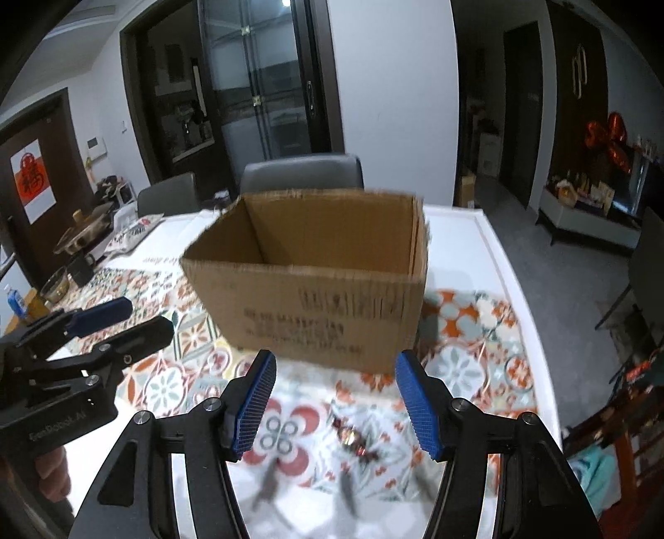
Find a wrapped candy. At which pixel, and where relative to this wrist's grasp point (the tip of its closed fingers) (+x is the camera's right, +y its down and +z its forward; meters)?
[352, 440], offset (0.014, 0.109, 0.079)

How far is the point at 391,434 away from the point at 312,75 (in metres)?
1.481

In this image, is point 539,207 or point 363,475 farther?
point 539,207

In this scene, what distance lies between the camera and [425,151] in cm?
111.1

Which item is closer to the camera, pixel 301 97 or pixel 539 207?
pixel 301 97

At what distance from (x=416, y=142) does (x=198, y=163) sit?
1.973m

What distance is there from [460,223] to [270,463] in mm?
547

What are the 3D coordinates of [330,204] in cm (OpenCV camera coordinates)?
(-0.6, -9.7, 29.6)

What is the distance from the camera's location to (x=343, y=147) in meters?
1.197

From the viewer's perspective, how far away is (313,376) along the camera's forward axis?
0.281 metres

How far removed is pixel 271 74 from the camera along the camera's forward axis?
1027 mm

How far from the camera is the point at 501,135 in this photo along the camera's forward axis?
2310 mm

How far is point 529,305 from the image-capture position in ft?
3.804

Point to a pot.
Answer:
(78, 240)

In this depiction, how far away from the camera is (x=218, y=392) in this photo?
27.0 cm

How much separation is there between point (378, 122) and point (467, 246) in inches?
37.78

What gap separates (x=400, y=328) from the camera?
7.86 inches

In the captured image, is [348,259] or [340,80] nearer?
[348,259]

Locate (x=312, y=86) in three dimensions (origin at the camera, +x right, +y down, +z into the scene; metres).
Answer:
(-0.123, -1.051, 1.046)
